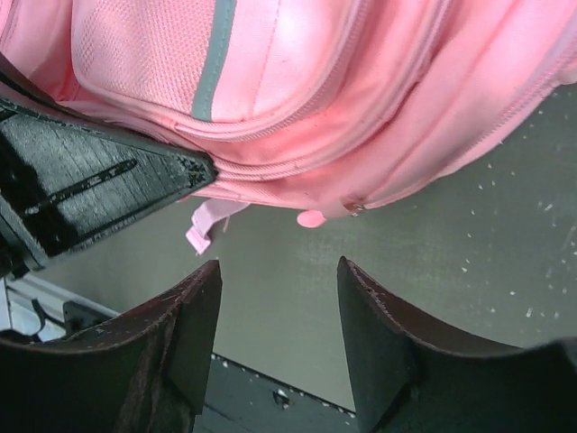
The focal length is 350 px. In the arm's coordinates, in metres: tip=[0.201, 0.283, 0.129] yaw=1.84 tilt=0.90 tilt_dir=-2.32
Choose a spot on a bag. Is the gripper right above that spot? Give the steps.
Bag: pixel (327, 107)
Going straight down, the gripper lands at: (373, 228)
Gap right in the image ~ 0.014 m, ignoring height (the point only appears left of the landing spot because of the viewpoint)
Gap up in the image ~ 0.066 m
Image right, in the arm's axes = (cos(yaw), sin(yaw)) = (cos(1.84), sin(1.84)) = (-0.266, 0.964)
Image up, in the arm's axes = (-sin(yaw), cos(yaw)) = (-0.964, -0.266)
Move = gap right * image right + gap up * image up = 0.014 * (-0.266, 0.964) + 0.066 * (-0.964, -0.266) = (-0.067, -0.004) m
Target = tip + move = (0.201, 0.283) + (-0.067, -0.004) = (0.134, 0.279) m
Distance to move = sqrt((-0.067)**2 + (-0.004)**2) = 0.067 m
Lined up (within 0.02 m)? 0.067 >= 0.02, so no
